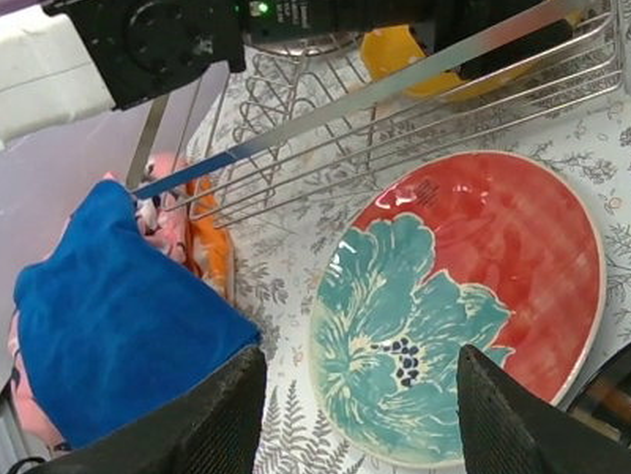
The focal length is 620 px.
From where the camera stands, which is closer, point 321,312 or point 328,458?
point 328,458

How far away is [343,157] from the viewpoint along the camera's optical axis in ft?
1.800

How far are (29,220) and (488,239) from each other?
569 mm

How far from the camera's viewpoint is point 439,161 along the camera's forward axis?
0.443 metres

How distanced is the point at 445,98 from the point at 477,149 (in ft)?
0.163

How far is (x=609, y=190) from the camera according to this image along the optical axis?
14.80 inches

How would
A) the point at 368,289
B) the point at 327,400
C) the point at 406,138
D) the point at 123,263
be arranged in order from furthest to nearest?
the point at 123,263 > the point at 406,138 > the point at 368,289 > the point at 327,400

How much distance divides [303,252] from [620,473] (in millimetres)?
477

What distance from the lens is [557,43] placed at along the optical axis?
0.391 metres

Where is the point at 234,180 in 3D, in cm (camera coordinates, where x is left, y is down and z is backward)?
(8.3, -5.8, -66.0)

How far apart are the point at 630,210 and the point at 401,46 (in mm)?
254

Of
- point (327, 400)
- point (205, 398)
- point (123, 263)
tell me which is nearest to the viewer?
point (205, 398)

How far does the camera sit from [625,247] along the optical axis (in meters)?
0.352

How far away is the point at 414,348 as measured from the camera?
1.340 ft

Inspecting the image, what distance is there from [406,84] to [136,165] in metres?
0.293

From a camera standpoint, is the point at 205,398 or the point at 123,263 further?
the point at 123,263

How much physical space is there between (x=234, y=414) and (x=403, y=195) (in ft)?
1.192

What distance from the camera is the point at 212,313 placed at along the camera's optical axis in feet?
1.714

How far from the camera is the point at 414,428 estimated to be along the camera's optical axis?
372 millimetres

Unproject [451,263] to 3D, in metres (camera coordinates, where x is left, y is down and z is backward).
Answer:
(-0.093, 0.018, -0.418)

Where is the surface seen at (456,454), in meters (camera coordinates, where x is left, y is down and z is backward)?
(-0.079, 0.121, -0.335)

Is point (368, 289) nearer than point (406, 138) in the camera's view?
Yes

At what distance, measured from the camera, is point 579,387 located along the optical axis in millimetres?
329
